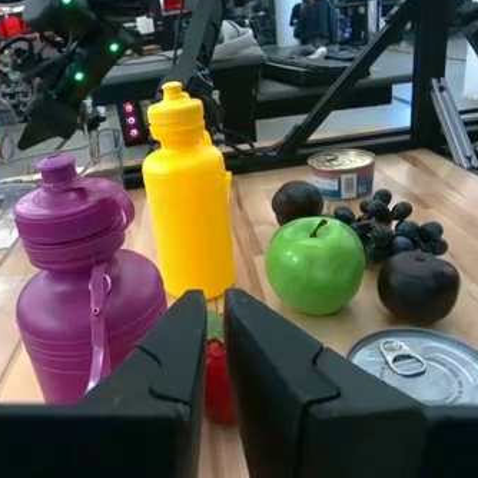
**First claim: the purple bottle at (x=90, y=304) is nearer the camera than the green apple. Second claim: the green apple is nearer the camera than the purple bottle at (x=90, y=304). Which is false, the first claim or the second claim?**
the second claim

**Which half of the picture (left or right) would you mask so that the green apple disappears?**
right

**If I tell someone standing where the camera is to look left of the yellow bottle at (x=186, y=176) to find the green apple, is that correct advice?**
no

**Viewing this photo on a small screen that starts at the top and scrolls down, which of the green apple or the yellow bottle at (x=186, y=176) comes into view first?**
the yellow bottle

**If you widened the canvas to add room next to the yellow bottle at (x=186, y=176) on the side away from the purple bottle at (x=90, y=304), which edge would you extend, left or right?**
right

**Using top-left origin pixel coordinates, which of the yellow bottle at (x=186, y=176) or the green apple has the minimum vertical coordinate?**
the yellow bottle

